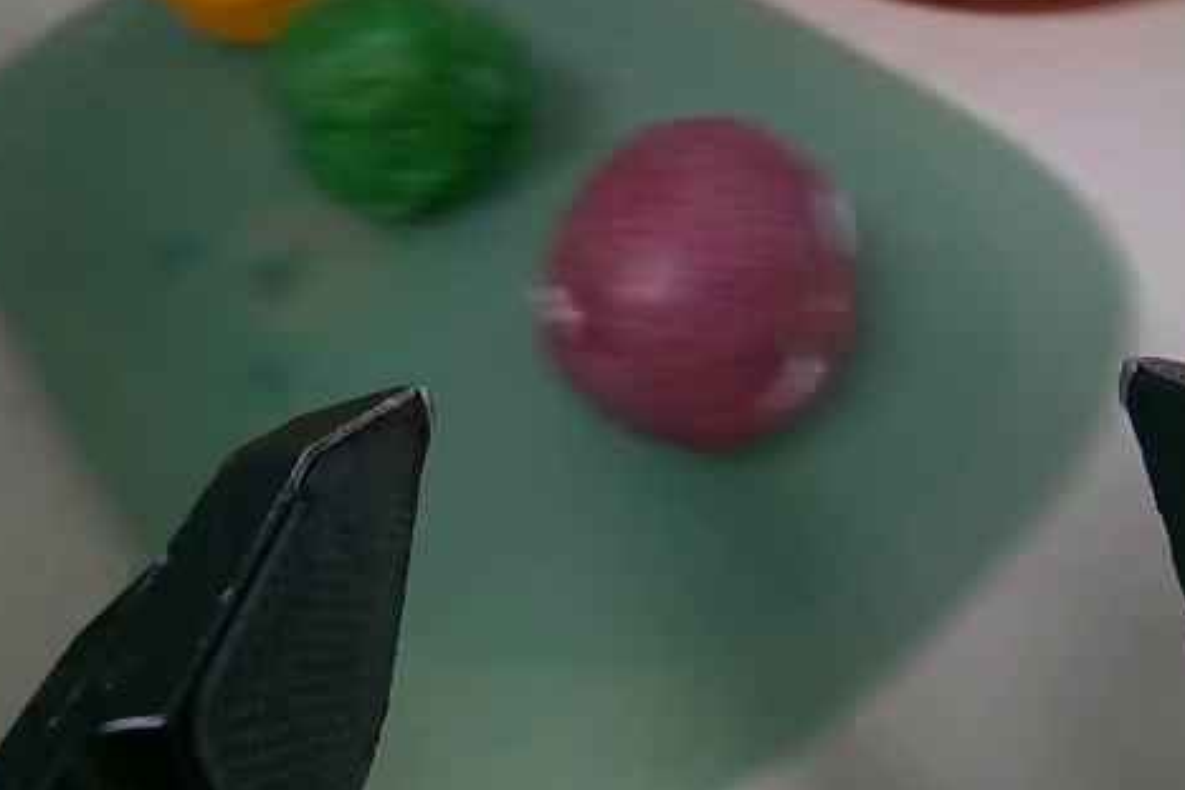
To pick up the magenta ball located at x=700, y=277, how wide is it across?
1. 6 cm 2. 11 cm 3. 20 cm
=> 1
depth of the magenta ball located at x=700, y=277
1. 29 cm 2. 17 cm
=> 2
